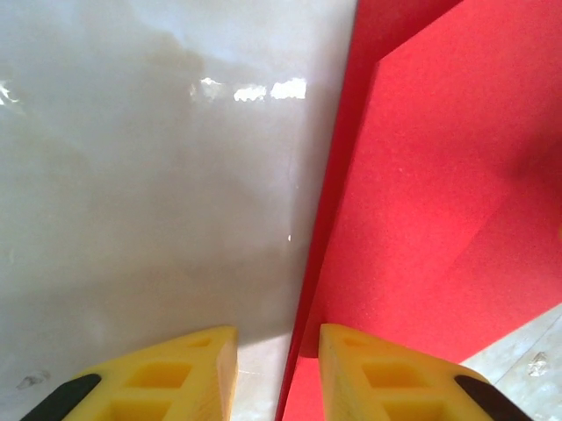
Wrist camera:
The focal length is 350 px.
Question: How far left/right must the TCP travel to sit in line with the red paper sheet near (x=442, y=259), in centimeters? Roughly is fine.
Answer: right 5

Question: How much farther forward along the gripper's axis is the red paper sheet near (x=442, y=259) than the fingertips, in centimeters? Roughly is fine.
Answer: 2

